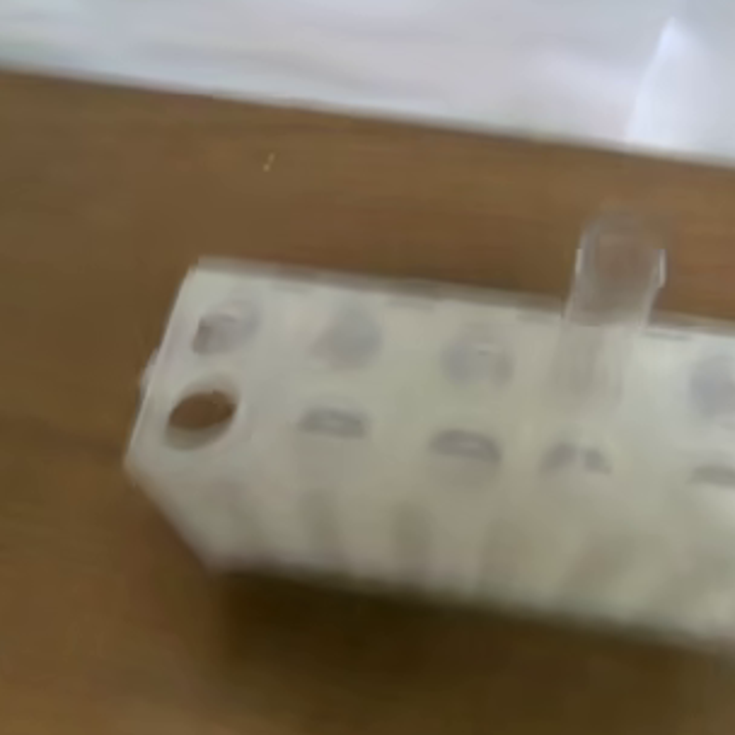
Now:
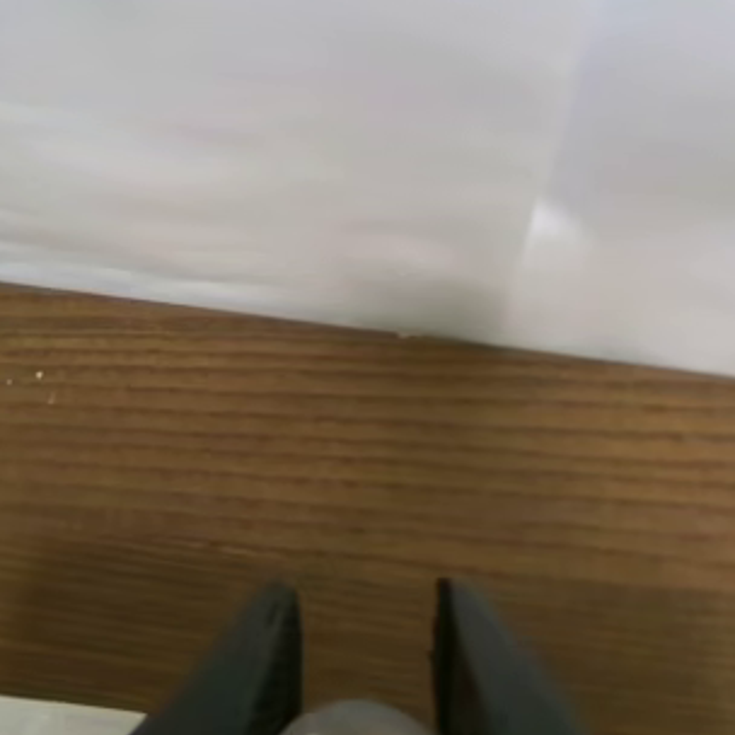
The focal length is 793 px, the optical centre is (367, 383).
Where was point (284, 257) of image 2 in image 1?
[456, 72]
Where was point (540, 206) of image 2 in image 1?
[667, 32]
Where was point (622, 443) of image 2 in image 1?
[712, 221]
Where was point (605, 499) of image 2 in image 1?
[696, 259]
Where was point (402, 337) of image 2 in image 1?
[542, 140]
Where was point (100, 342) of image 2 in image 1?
[308, 140]
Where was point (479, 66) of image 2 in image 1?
out of view
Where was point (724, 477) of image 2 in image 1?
out of view
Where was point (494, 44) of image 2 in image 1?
out of view
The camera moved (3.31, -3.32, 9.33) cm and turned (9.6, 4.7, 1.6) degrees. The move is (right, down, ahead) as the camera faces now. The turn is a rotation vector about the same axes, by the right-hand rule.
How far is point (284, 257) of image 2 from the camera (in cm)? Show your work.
Match in image 1: (456, 72)
Lens distortion: small
With the camera's turn undone = (456, 72) rotated by (-9.6, -4.7, -1.6) degrees = (381, 217)
Disparity in x = 381 - 284 = 97 px
Pixels from centre = 381 - 367 = 14 px
Depth = (focal length * move right - pixels from centre * move ahead) / disparity = (793 * 3.31 - 14 * 9.33) / 97 = (2624.83 - 130.62) / 97 = 2494.21 / 97 = 25.7 cm
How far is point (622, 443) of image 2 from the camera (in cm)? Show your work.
Match in image 1: (712, 221)
Lens distortion: small
With the camera's turn undone = (712, 221) rotated by (-9.6, -4.7, -1.6) degrees = (628, 351)
Disparity in y = 351 - 443 = -92 px
Pixels from centre = 351 - 383 = -32 px
Depth = (focal length * move down - pixels from centre * move ahead) / disparity = (793 * (-3.32) - (-32) * 9.33) / (-92) = (-2632.76 - (-298.56)) / (-92) = -2334.2 / (-92) = 25.4 cm
